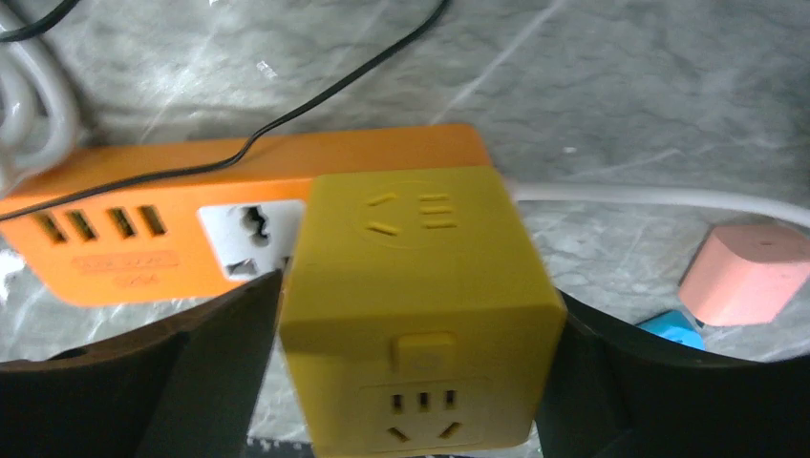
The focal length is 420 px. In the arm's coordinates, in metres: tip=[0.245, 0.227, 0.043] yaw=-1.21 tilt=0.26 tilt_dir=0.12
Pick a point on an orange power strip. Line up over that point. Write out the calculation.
Orange power strip: pixel (147, 242)
Where the gripper would land: (396, 279)
Offset right in the image ≈ -0.082 m
Offset up in the image ≈ 0.018 m
Image right, in the arm's axes = (cos(yaw), sin(yaw)) = (cos(-1.21), sin(-1.21)) = (0.353, -0.936)
Image up, in the arm's axes = (-sin(yaw), cos(yaw)) = (0.936, 0.353)
Move = offset right * image right + offset up * image up = -0.082 * (0.353, -0.936) + 0.018 * (0.936, 0.353) = (-0.012, 0.083) m
New position = tip + move = (0.245, 0.227) + (-0.012, 0.083) = (0.233, 0.310) m
Length of the move = sqrt((-0.012)^2 + 0.083^2) = 0.084 m
Lined up already (within 0.02 m)? 0.084 >= 0.02, so no
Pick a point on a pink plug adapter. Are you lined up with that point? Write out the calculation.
Pink plug adapter: pixel (749, 271)
Where the gripper would land: (396, 279)
Offset right in the image ≈ 0.155 m
Offset up in the image ≈ -0.021 m
Image right, in the arm's axes = (cos(yaw), sin(yaw)) = (cos(-1.21), sin(-1.21)) = (0.353, -0.936)
Image up, in the arm's axes = (-sin(yaw), cos(yaw)) = (0.936, 0.353)
Move = offset right * image right + offset up * image up = 0.155 * (0.353, -0.936) + (-0.021) * (0.936, 0.353) = (0.035, -0.152) m
New position = tip + move = (0.245, 0.227) + (0.035, -0.152) = (0.280, 0.075) m
Length of the move = sqrt(0.035^2 + (-0.152)^2) = 0.156 m
Lined up (within 0.02 m)? 0.156 >= 0.02, so no
